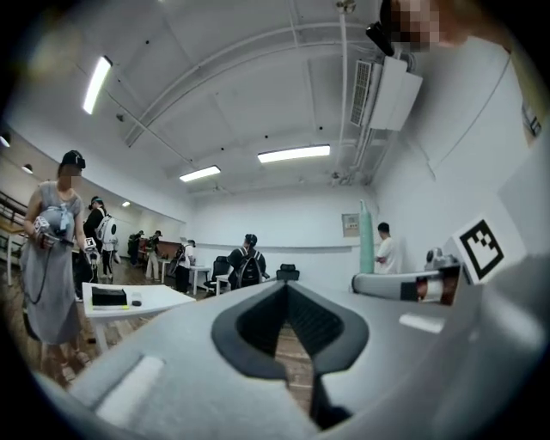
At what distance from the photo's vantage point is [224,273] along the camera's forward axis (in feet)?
9.863

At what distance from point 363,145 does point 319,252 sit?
8.006 feet

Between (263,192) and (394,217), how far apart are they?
3329 millimetres

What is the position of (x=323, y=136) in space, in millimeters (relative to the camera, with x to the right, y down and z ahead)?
(836, -1614, 2229)

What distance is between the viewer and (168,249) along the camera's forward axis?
363.3 centimetres

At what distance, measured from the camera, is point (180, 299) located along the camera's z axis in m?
0.912

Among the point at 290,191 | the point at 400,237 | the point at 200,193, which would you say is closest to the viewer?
the point at 400,237

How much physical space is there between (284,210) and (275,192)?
657 mm

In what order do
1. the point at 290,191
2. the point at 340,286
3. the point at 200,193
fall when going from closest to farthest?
the point at 340,286 < the point at 290,191 < the point at 200,193

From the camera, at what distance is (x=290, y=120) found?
6.635 feet

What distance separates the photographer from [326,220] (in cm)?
306.9

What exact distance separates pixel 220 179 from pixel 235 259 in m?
2.896

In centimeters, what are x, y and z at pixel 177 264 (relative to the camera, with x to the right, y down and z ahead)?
(-267.9, 119.5, 273.4)

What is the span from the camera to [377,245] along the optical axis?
8.350 ft

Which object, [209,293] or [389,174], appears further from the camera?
[209,293]

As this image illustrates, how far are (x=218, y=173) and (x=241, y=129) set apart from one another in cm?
164.5

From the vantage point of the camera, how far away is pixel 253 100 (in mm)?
1670

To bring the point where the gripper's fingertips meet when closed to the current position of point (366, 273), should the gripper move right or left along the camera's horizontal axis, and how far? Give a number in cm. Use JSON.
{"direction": "right", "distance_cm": 10.7}

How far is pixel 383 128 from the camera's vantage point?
1.341m

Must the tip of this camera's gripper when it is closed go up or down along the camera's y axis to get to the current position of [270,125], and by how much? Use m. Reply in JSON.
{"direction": "up", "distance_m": 1.804}

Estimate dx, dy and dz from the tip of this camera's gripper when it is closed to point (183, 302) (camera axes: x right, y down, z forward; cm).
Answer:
(-86.3, 69.2, 74.9)

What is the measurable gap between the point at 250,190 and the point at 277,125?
7.273 ft

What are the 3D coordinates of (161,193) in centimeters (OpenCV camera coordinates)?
(-373.7, -77.2, 319.9)

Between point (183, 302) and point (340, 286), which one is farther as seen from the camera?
point (340, 286)

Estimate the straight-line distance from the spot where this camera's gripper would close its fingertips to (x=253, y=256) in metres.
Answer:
1.804

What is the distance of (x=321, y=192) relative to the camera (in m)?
3.307

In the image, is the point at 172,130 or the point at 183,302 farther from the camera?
the point at 172,130
